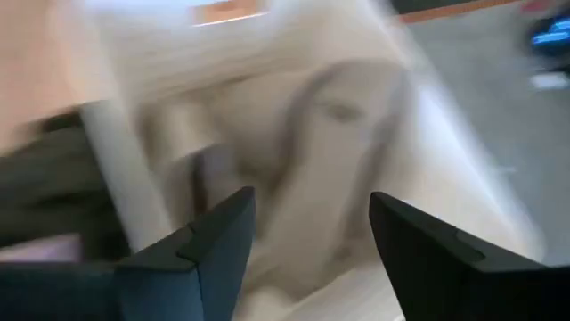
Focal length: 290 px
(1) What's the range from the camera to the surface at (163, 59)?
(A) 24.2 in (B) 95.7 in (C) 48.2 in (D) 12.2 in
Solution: (D)
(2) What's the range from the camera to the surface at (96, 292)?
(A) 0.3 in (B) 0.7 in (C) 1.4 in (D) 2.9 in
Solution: (C)
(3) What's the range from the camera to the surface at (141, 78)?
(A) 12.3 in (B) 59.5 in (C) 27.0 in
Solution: (A)
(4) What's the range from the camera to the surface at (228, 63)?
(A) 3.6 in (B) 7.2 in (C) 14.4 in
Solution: (C)
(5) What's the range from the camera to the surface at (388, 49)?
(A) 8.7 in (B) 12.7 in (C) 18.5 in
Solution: (B)
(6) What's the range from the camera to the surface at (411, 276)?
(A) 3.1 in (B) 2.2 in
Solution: (A)
